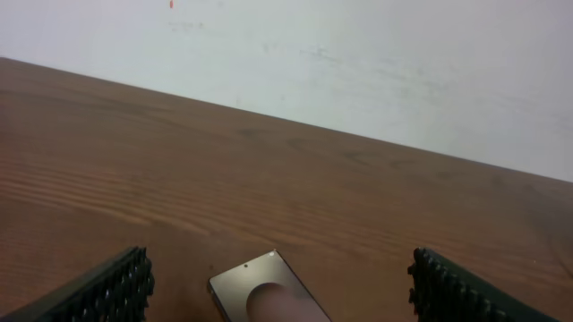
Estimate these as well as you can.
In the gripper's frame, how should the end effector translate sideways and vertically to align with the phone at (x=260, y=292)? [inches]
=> 1.0 inches to the left; 5.7 inches down
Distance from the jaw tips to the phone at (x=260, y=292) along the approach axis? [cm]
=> about 11.0 centimetres
